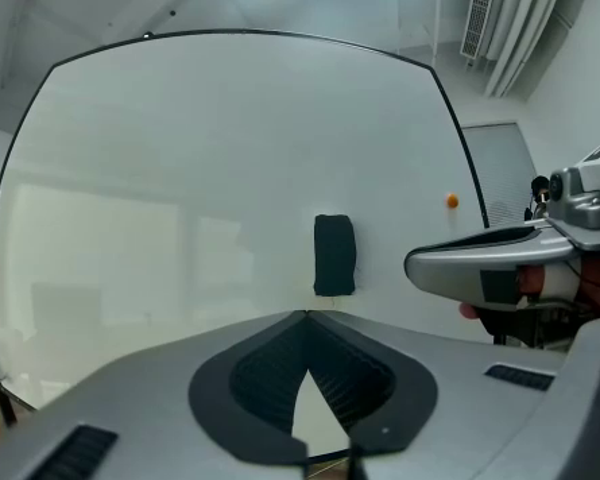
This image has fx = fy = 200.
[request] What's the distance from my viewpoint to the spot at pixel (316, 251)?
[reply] In camera coordinates, the spot at pixel (316, 251) has a depth of 277 mm.
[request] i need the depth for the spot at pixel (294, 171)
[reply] The distance from the camera to the spot at pixel (294, 171) is 319 mm.
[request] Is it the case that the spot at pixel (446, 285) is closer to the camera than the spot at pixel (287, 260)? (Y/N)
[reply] Y
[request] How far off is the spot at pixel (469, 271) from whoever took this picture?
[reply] The camera's distance to the spot at pixel (469, 271) comes out to 86 mm.
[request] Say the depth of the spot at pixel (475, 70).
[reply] The estimated depth of the spot at pixel (475, 70) from the camera is 1547 mm.
